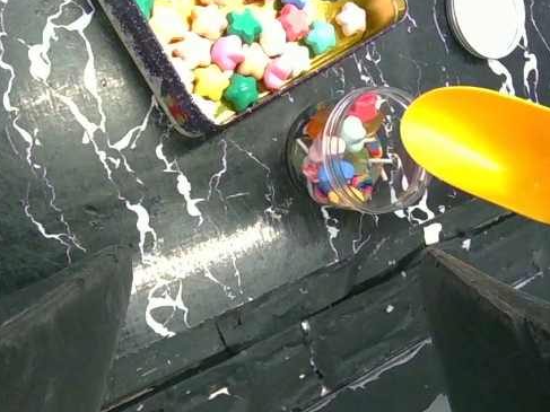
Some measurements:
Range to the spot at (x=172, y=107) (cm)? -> around 29.3 centimetres
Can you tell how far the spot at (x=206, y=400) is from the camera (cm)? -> around 33.5 centimetres
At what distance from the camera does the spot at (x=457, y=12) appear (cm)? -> around 40.5 centimetres
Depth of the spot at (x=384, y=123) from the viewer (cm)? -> around 35.0 centimetres
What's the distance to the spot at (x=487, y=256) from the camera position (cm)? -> around 44.3 centimetres
